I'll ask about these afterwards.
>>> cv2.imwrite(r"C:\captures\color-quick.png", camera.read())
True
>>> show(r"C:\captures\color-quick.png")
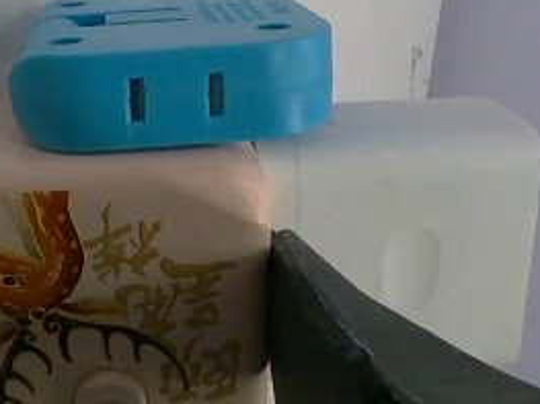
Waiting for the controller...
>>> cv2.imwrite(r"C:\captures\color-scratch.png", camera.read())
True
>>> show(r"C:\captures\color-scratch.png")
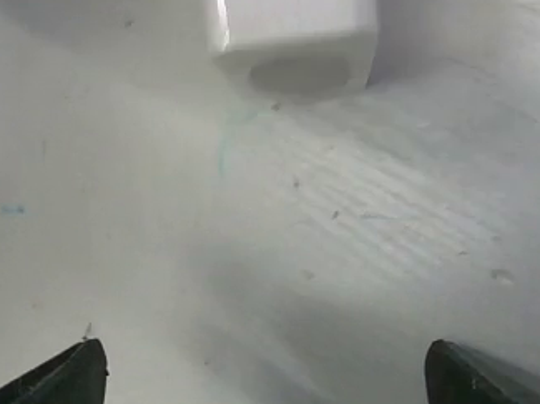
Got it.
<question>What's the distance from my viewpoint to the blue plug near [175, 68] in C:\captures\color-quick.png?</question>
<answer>approximately 124 millimeters</answer>
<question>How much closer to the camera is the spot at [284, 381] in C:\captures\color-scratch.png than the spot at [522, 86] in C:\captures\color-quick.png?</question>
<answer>641 millimeters</answer>
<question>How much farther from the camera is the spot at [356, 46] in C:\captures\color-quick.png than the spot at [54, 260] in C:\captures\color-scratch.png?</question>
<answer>256 millimeters</answer>
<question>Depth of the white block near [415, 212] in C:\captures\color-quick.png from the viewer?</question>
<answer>approximately 159 millimeters</answer>
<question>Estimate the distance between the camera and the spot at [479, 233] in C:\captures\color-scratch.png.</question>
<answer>approximately 143 millimeters</answer>
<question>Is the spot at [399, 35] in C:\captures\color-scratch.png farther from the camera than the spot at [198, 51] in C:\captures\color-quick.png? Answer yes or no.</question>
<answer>yes</answer>
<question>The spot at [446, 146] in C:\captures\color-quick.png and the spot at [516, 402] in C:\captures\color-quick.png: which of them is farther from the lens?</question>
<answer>the spot at [446, 146] in C:\captures\color-quick.png</answer>
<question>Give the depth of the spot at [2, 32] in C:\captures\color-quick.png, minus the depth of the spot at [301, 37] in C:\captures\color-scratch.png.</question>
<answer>57 millimeters</answer>
